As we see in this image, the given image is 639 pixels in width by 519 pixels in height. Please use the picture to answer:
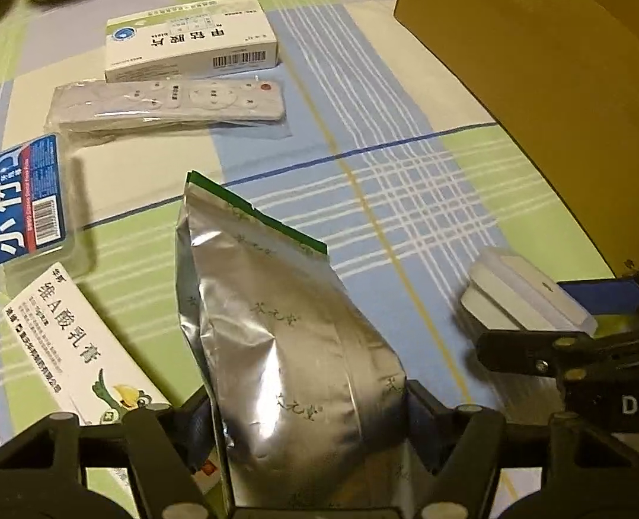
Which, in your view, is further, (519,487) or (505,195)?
(505,195)

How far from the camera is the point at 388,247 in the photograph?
242 mm

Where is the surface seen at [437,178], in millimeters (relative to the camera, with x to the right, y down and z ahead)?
(74, -52, 271)

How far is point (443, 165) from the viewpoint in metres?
0.278

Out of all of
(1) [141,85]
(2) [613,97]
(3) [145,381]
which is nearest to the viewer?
(3) [145,381]

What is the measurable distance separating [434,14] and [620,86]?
6.77 inches

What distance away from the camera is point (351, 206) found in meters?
0.251

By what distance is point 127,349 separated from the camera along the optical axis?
0.196 meters

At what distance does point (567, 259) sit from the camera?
25.6cm

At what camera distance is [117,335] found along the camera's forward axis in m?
0.198

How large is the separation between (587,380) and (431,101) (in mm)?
262

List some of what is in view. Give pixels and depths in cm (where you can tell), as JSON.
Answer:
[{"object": "white medicine box", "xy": [191, 43], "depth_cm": 27.1}, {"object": "checked tablecloth", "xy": [384, 170], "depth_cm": 26.8}, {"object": "white ointment box", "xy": [70, 342], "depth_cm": 16.6}, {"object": "open cardboard box", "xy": [562, 82], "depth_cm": 23.4}, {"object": "silver foil bag", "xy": [289, 354]}, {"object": "night light", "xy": [526, 298]}]

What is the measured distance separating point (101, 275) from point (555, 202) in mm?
291

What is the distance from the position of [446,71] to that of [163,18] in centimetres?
22.6

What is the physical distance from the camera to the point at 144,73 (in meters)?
0.265

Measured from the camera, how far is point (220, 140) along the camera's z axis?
26.2 centimetres

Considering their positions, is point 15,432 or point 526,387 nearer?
point 15,432

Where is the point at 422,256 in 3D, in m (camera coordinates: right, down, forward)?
(0.057, -0.002, 0.242)
